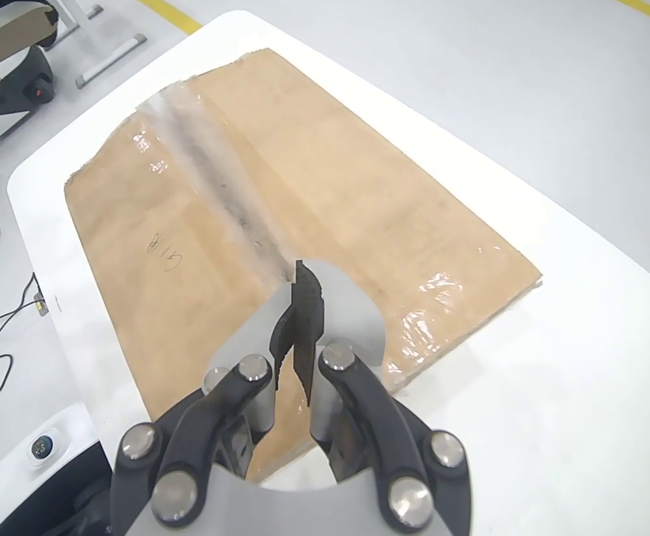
(1) Distance of the spot at (364, 55) from the lens (metres)? No need to be exact.
Solution: 1.41
(2) how far between the spot at (364, 55) and the spot at (506, 242)
Use metres. No need to be exact.
Solution: 1.53
(3) distance from the spot at (498, 245) to the spot at (574, 254) (metres)? No need to be exact.
Solution: 0.23
(4) Need depth of the spot at (498, 245) from the camera. Use metres. No need to be exact.
Solution: 0.20
(5) Let me know the depth of the spot at (506, 242). Use metres. No need to be exact.
Solution: 0.20
(6) The spot at (366, 442) — depth (metres)? No need to be exact.
Solution: 0.07
(7) How far is the spot at (574, 254) from me, looking through this camera (metres)? No need to be exact.
Solution: 0.35
